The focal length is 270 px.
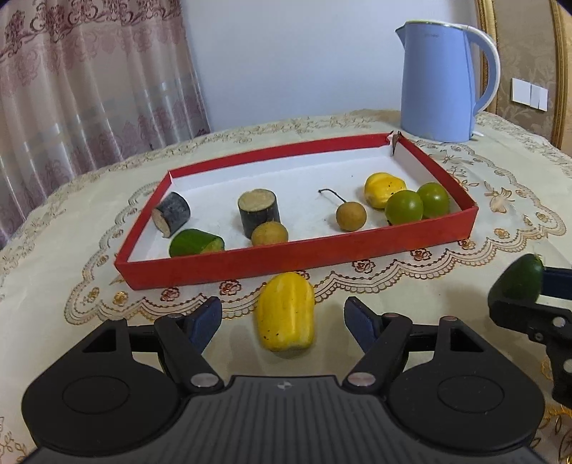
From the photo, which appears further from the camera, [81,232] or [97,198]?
[97,198]

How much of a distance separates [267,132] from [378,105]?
73.3cm

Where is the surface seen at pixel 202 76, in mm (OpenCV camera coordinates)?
(-395, -786, 1095)

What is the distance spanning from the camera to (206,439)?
0.134ft

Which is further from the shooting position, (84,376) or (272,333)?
(272,333)

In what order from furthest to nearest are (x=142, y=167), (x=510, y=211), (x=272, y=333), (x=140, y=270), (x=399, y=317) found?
(x=142, y=167)
(x=510, y=211)
(x=140, y=270)
(x=272, y=333)
(x=399, y=317)

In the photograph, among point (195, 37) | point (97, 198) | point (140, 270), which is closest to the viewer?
point (140, 270)

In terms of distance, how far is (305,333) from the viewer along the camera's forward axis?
5.82 inches

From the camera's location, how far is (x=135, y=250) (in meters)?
0.227

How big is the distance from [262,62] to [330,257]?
3.680 ft

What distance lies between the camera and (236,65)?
3.355 feet

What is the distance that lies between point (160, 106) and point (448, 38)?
3.696ft

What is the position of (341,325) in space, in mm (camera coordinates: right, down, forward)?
(37, 57, 165)

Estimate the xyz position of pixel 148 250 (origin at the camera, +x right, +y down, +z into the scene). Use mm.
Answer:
(-139, 13, 252)

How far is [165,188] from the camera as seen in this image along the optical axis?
0.318 m

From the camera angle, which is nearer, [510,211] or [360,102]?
[510,211]

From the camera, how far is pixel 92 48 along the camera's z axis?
566 mm

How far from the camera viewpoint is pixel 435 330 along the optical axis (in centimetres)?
8.3

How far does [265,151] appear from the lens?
337 mm

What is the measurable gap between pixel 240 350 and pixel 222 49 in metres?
1.271

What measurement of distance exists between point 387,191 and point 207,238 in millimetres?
172

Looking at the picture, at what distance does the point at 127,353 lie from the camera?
0.065 meters

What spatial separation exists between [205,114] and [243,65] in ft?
1.087
